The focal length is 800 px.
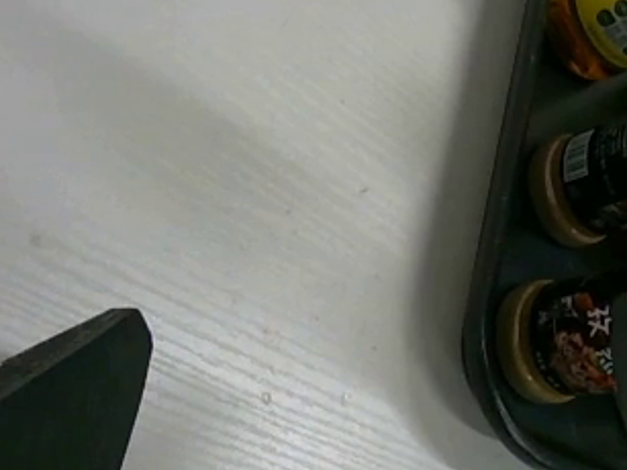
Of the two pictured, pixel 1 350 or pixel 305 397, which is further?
pixel 305 397

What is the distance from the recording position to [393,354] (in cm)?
23.1

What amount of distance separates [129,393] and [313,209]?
0.310 ft

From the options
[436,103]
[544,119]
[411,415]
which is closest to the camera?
[411,415]

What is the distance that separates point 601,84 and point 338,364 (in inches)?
6.94

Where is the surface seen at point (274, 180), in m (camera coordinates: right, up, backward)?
(-0.010, 0.015, -0.223)

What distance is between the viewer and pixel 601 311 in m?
0.220

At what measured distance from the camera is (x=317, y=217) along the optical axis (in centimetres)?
22.8

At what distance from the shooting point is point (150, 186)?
0.203 metres

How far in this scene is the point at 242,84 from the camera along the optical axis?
224 mm

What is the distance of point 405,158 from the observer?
9.86 inches

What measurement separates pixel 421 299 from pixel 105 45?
11.4cm

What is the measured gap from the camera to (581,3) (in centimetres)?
28.7

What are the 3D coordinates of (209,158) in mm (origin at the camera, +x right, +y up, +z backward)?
(-27, 20, -214)

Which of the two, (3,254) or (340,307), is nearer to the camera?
(3,254)

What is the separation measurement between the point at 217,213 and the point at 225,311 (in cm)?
2.6

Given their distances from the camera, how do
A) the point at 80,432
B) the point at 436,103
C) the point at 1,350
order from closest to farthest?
1. the point at 80,432
2. the point at 1,350
3. the point at 436,103

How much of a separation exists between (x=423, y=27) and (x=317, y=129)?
0.063m

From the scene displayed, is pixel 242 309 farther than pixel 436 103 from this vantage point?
No

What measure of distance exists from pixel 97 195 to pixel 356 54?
96mm

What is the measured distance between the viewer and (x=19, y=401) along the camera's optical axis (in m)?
0.108

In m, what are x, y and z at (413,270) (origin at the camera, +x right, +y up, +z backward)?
(0.031, -0.011, -0.242)

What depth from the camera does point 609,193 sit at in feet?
0.812
